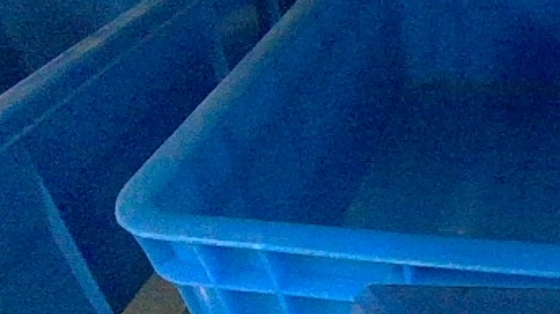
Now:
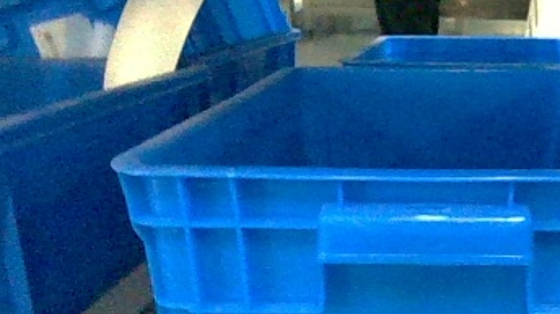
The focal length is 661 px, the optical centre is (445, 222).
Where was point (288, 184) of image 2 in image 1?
[336, 255]
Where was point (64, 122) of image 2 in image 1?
[97, 65]
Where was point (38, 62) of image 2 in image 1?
out of view
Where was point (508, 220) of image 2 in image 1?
out of view
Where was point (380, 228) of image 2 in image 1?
out of view
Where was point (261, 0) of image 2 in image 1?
out of view
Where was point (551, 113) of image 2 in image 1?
out of view
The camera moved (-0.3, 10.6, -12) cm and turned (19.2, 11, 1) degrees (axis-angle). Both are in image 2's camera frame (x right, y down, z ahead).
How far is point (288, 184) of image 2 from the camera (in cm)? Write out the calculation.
Match in image 1: (336, 255)
Lens distortion: small
Without the rotation = (336, 255) rotated by (-19.2, -11, -1) degrees = (186, 503)
Parallax in y = 503 - 184 = 319 px
Pixels from centre = 503 - 222 = 281 px
Depth = (focal length * move down - pixels from centre * move ahead) / parallax = (661 * 10.6 - 281 * (-12)) / 319 = (7006.6 - (-3372)) / 319 = 10378.6 / 319 = 32.5 cm
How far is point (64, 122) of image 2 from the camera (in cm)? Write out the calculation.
Match in image 1: (97, 65)
Lens distortion: small
Without the rotation = (97, 65) rotated by (-19.2, -11, -1) degrees = (-76, 293)
Parallax in y = 293 - 122 = 171 px
Pixels from centre = 293 - 222 = 71 px
Depth = (focal length * move down - pixels from centre * move ahead) / parallax = (661 * 10.6 - 71 * (-12)) / 171 = (7006.6 - (-852)) / 171 = 7858.6 / 171 = 46.0 cm
